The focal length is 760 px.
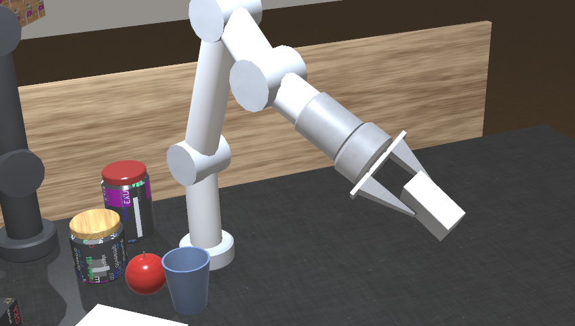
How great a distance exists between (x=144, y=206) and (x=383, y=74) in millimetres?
788

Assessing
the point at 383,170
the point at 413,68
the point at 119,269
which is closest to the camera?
the point at 119,269

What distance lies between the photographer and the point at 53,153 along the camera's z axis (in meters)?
1.65

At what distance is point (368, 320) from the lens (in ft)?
3.71

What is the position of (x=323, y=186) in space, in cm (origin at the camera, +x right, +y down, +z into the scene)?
(7.3, 4.7, 153.3)

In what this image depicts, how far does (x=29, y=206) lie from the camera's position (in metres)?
1.29

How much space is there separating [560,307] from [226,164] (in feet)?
1.84

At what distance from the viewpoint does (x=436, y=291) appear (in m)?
1.19

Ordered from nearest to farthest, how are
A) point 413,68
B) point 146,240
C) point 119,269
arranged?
point 119,269
point 146,240
point 413,68

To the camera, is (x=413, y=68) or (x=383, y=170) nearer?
(x=383, y=170)

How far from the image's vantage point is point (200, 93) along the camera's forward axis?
3.679ft

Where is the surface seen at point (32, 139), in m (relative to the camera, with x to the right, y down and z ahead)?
(-0.545, -0.050, 1.623)

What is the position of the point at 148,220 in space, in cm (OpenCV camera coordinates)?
(-24.8, 10.2, 135.0)

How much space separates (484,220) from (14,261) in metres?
0.84

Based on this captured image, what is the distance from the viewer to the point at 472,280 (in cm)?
121.5

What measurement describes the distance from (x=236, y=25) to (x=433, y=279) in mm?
522

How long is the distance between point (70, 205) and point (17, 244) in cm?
42.2

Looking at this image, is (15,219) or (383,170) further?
(383,170)

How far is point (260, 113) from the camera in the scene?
1.80 m

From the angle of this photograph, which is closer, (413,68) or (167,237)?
(167,237)

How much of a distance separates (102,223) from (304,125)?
43.6cm

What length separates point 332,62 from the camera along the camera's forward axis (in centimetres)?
181.1

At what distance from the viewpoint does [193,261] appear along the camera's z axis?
46.50 inches
